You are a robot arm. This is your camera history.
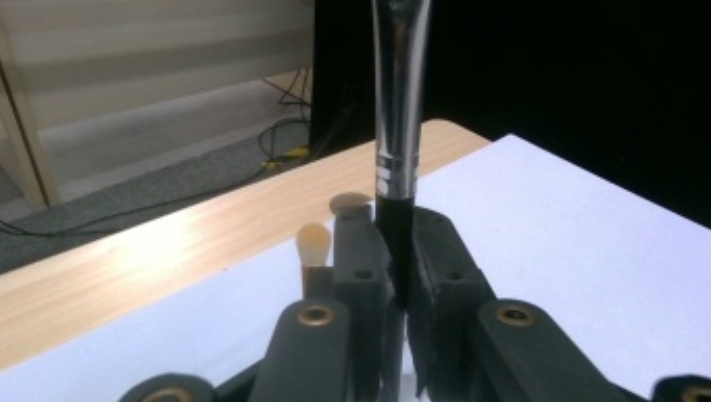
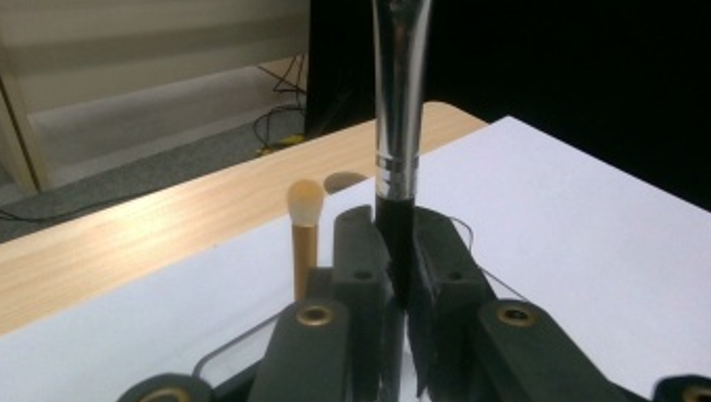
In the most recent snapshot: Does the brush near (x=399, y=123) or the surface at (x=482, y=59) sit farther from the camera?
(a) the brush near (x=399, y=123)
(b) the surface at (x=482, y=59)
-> b
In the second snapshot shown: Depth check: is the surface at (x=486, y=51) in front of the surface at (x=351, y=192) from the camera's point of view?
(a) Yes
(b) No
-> b
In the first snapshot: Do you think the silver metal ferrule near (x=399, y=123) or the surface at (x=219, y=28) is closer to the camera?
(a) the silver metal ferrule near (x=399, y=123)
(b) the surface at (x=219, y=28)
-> a
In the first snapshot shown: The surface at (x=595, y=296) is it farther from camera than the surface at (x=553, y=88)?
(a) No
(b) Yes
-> a
